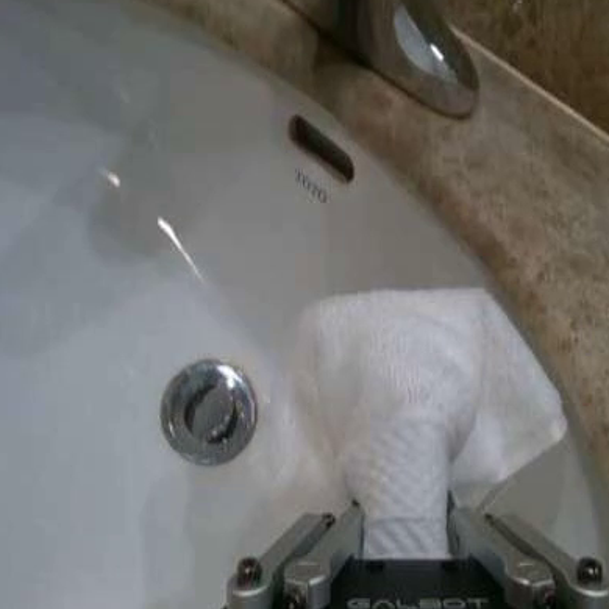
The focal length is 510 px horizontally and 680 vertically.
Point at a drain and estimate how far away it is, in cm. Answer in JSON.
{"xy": [208, 409], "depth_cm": 34.1}
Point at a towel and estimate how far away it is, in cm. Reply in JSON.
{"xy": [416, 377], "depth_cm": 18.6}
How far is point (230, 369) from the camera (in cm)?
35.8
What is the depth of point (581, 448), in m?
0.220
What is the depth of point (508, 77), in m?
0.336
